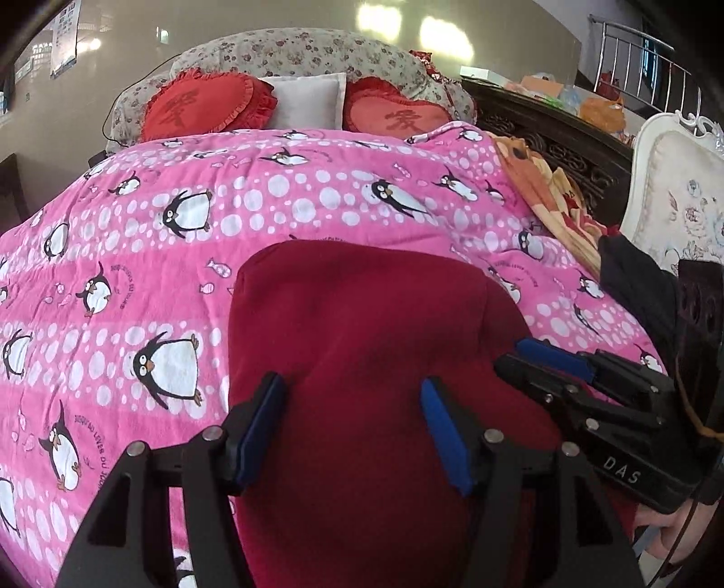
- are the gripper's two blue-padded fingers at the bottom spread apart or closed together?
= they're spread apart.
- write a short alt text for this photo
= gripper over dark red fabric on a penguin-print bed
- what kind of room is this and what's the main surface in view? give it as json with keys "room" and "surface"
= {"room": "bedroom", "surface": "bed"}
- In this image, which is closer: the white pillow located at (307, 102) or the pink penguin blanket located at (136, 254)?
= pink penguin blanket
